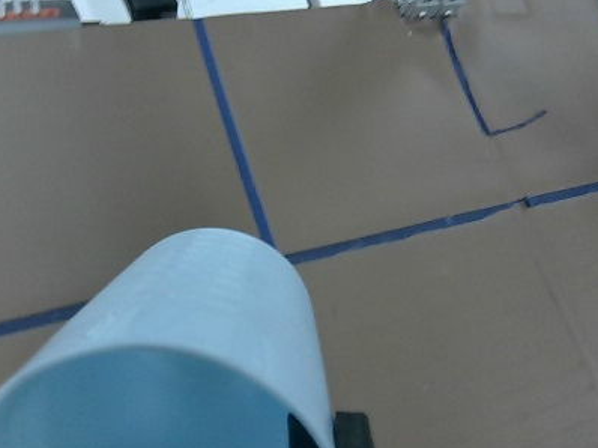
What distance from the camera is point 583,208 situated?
0.663m

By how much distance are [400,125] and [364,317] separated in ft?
0.627

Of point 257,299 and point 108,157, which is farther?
point 108,157

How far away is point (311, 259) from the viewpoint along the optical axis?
555 mm

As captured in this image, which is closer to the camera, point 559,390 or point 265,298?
point 265,298

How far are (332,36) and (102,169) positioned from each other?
10.15 inches

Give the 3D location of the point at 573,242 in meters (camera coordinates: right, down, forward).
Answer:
(0.249, 0.017, 0.641)

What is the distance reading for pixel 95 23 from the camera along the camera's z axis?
23.37 inches

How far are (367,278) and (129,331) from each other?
0.439m

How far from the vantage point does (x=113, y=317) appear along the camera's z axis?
0.142 meters

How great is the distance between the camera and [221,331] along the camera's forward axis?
5.46 inches

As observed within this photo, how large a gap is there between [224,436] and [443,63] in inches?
22.16

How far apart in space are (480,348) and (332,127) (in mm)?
223

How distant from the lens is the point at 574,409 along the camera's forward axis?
1.873ft

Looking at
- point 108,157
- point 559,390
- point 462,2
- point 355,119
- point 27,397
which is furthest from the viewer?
point 462,2

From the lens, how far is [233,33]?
2.044 ft

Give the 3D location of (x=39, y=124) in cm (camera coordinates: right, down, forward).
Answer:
(-20.1, -7.7, 53.3)

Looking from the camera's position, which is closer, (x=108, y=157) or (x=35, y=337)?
(x=35, y=337)

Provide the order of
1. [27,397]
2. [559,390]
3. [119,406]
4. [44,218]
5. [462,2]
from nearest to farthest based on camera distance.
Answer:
[27,397], [119,406], [44,218], [559,390], [462,2]

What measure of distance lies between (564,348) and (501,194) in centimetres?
14.4

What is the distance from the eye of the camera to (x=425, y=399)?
1.757 feet

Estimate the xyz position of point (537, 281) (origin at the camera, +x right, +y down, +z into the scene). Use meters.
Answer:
(0.206, 0.050, 0.611)

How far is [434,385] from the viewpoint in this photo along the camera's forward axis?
542 mm
